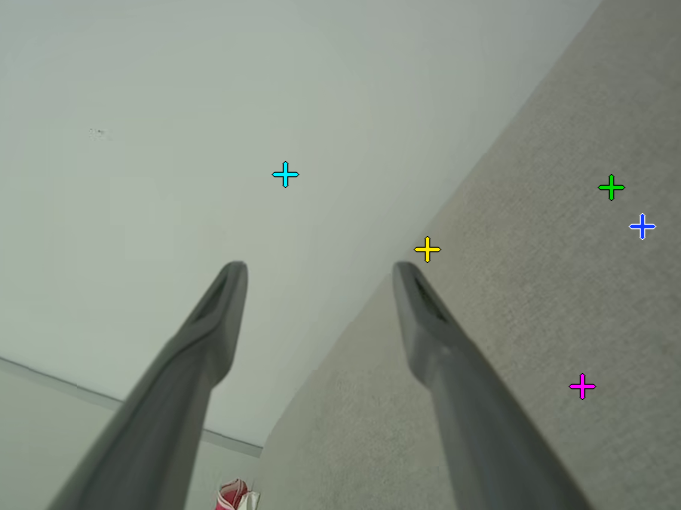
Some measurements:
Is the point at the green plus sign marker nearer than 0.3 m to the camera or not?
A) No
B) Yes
B
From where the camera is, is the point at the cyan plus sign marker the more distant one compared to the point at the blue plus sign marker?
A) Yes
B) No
A
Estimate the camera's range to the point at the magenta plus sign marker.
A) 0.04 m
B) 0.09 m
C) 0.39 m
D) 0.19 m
D
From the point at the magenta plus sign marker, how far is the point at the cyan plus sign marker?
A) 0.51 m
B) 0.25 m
A
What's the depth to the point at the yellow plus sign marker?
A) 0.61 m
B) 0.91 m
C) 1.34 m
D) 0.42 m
D
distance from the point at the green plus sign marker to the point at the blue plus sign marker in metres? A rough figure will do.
0.04 m
